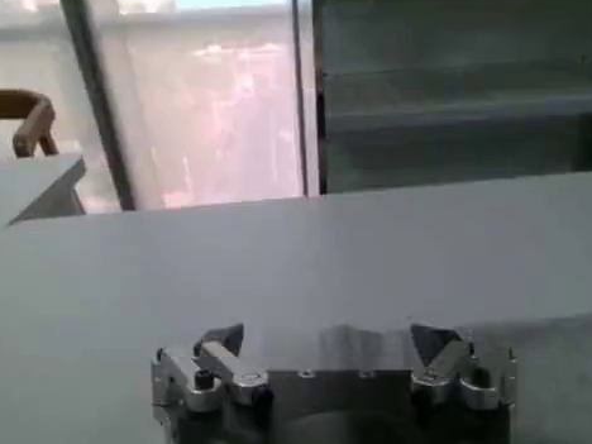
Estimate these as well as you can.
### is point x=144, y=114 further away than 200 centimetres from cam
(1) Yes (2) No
(2) No

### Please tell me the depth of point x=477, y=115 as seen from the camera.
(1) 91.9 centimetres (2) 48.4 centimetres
(1) 91.9 centimetres

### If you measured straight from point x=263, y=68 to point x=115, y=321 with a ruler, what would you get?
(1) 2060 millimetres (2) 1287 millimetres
(2) 1287 millimetres

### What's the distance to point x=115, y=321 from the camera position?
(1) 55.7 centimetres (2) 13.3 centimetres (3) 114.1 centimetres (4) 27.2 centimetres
(4) 27.2 centimetres

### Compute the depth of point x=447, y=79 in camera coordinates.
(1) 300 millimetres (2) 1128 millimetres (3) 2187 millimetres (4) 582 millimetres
(2) 1128 millimetres

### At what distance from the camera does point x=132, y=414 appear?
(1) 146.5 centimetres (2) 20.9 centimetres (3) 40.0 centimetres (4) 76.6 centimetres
(2) 20.9 centimetres

